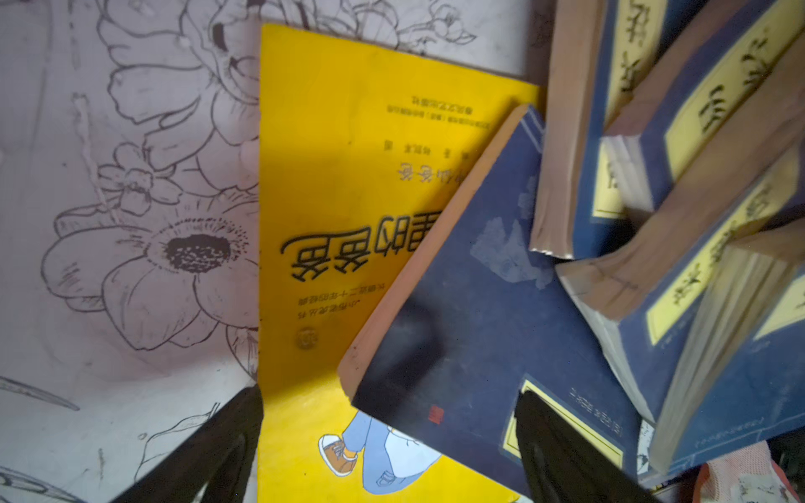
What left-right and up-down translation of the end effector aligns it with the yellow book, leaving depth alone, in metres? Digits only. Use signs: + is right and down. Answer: [-0.004, -0.079]
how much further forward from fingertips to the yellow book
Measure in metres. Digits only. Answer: 0.053
